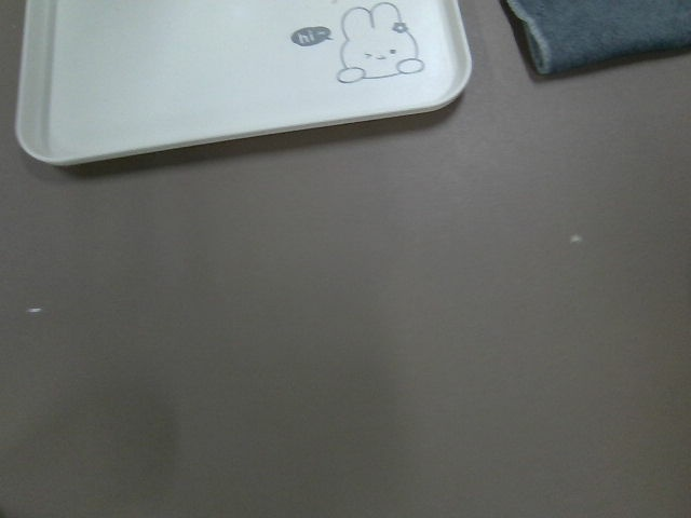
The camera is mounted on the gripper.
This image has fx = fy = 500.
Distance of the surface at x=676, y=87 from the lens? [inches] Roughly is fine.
Roughly 13 inches.
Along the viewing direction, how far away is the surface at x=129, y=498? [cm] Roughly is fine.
Depth: 28 centimetres.
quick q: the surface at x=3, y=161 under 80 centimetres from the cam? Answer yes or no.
Yes.
